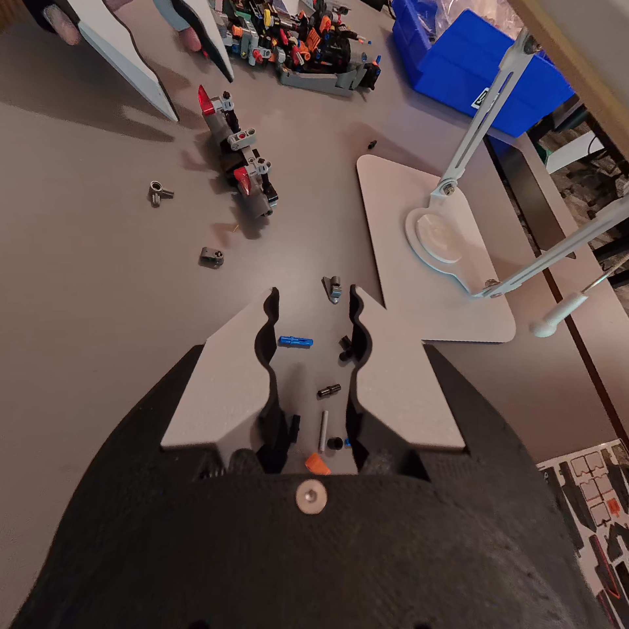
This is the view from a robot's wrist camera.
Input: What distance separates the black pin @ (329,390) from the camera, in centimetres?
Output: 17.9 cm
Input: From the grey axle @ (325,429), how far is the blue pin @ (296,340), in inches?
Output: 2.4 in
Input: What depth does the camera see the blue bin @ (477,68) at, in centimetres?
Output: 40.7 cm
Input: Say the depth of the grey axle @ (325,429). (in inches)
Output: 6.7 in
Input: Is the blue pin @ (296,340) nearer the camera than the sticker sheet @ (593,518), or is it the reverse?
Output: The blue pin
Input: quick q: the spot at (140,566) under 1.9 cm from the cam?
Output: No
